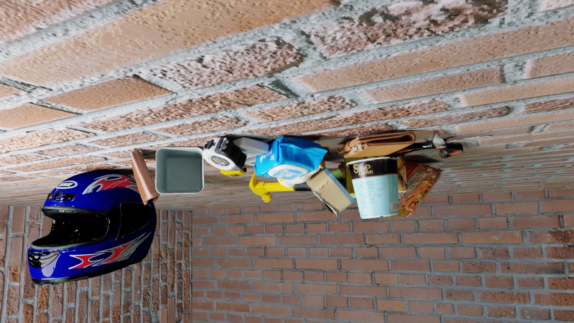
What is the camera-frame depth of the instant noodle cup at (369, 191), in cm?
85.9
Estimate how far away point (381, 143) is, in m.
0.743
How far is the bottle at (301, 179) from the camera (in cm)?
91.8
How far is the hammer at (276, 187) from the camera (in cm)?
111.7
